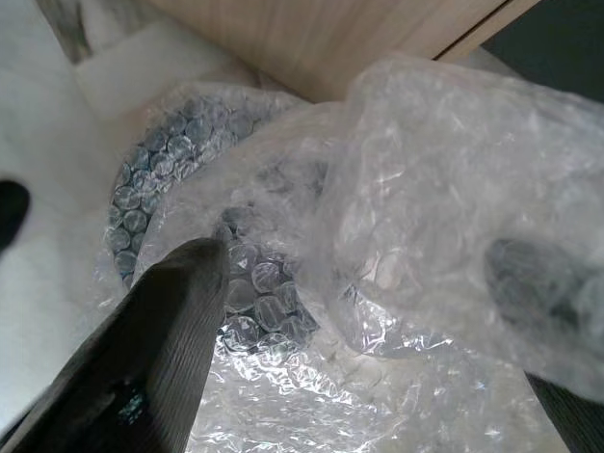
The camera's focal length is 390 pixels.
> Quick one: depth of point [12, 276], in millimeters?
About 609 mm.
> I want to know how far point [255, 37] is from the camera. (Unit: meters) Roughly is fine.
About 0.54 m.
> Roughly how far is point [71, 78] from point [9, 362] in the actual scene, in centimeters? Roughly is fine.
About 46 cm.
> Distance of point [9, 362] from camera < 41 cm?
No.
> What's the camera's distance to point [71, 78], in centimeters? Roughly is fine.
About 64 cm.
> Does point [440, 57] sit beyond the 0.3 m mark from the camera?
Yes.
